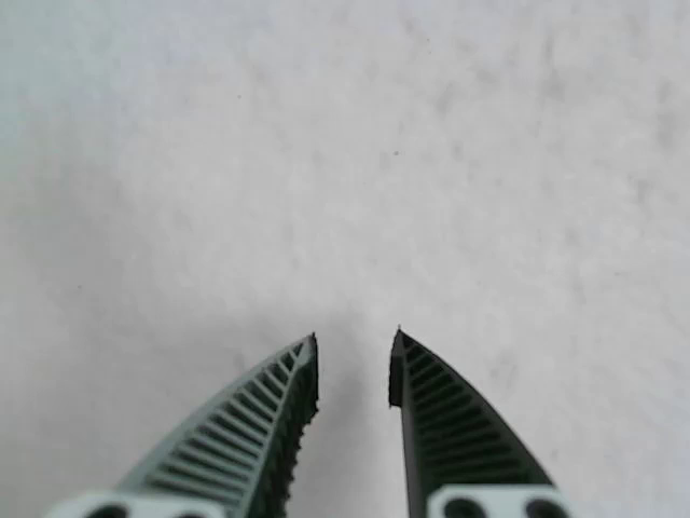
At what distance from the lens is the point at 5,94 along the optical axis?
198 mm

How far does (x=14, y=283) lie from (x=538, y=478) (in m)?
0.187

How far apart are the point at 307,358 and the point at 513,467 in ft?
0.173

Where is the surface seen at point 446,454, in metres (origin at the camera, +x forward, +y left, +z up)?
(0.091, -0.018, -0.036)

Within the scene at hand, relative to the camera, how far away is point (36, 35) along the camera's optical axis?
200 millimetres

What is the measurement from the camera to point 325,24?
0.613 feet

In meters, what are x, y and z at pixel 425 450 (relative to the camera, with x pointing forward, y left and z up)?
(0.092, -0.015, -0.036)

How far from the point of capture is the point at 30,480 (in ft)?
0.599

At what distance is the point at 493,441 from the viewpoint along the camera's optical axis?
0.301 ft

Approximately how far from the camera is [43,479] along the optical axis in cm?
18.3

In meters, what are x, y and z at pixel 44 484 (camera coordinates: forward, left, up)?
(0.182, 0.114, -0.084)

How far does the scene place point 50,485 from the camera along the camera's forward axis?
7.18 inches

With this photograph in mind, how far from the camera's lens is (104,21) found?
0.647ft

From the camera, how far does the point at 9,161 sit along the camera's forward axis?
193mm
